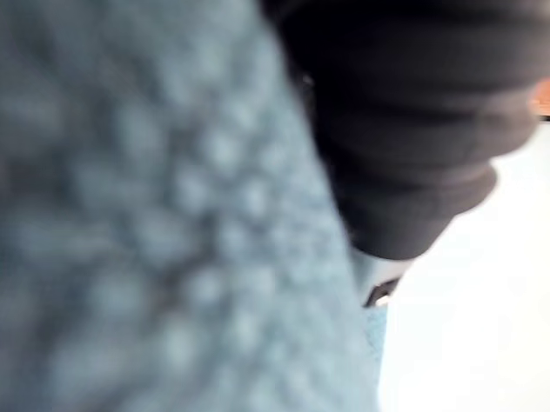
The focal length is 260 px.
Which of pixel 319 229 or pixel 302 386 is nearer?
pixel 302 386

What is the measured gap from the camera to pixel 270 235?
0.07 m

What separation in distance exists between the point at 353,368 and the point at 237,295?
0.06 m

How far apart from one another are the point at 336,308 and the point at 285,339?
0.114 feet

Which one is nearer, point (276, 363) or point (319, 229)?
point (276, 363)

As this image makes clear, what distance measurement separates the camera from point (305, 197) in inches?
3.46

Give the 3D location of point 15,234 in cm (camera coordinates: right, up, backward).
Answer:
(-5.1, -0.6, -5.3)

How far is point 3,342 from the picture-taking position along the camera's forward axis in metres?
0.05

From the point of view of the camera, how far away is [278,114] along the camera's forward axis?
0.258 feet

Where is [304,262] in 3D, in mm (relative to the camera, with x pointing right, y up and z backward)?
(10, -19, -87)

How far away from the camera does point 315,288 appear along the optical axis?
0.09 m

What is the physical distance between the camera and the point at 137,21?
0.07m

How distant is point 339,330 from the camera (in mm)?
90

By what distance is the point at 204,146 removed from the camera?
0.06 meters

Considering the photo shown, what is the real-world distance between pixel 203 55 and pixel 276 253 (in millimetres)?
66

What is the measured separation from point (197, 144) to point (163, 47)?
0.04 meters

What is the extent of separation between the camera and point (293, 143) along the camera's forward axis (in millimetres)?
84

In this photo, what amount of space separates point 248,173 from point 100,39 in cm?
4.9

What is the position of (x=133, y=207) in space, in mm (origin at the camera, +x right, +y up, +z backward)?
(-30, 0, -57)
